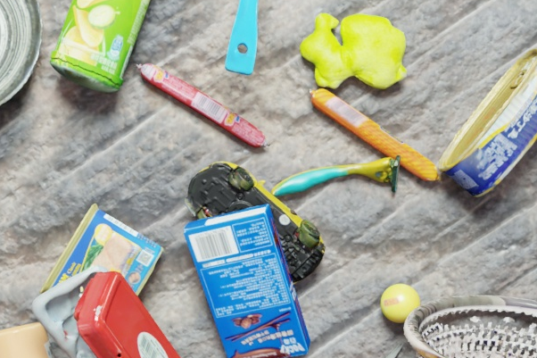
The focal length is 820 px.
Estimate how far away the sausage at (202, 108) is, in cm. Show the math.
Edge pixels: (138, 65), (264, 144)
Real size across the line of sight ≈ 14.8 cm
Size in the image = √((264 − 138)² + (144 − 65)²) = 149 px
Distance from the camera = focal length × real size ÷ size in the image = 820 × 14.8 ÷ 149 = 81.4 cm
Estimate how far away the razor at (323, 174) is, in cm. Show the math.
Edge pixels: (271, 189), (397, 174)
Real size across the line of sight ≈ 12.8 cm
Size in the image = √((397 − 271)² + (189 − 174)²) = 127 px
Distance from the camera = focal length × real size ÷ size in the image = 820 × 12.8 ÷ 127 = 82.6 cm
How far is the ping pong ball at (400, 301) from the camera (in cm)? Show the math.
Edge pixels: (379, 303), (420, 303)
Real size across the line of sight ≈ 4.2 cm
Size in the image = 420 − 379 = 41 px
Distance from the camera = focal length × real size ÷ size in the image = 820 × 4.2 ÷ 41 = 84.0 cm
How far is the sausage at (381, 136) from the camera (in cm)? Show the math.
Edge pixels: (311, 92), (439, 178)
Real size across the line of sight ≈ 15.6 cm
Size in the image = √((439 − 311)² + (178 − 92)²) = 154 px
Distance from the camera = focal length × real size ÷ size in the image = 820 × 15.6 ÷ 154 = 83.1 cm
